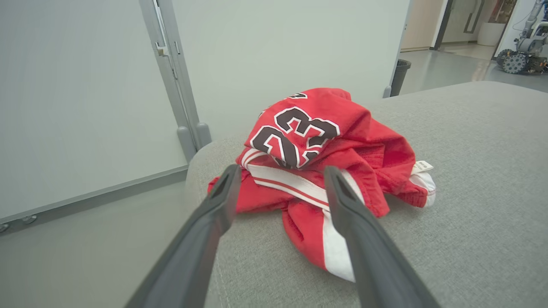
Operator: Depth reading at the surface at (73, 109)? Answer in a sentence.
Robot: Its depth is about 574 millimeters.
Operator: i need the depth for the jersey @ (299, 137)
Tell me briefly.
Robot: Roughly 222 millimeters.
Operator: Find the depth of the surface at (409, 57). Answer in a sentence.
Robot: It's about 3085 millimeters away.
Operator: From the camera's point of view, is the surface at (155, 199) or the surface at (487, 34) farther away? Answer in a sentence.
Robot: The surface at (487, 34), it's more distant.
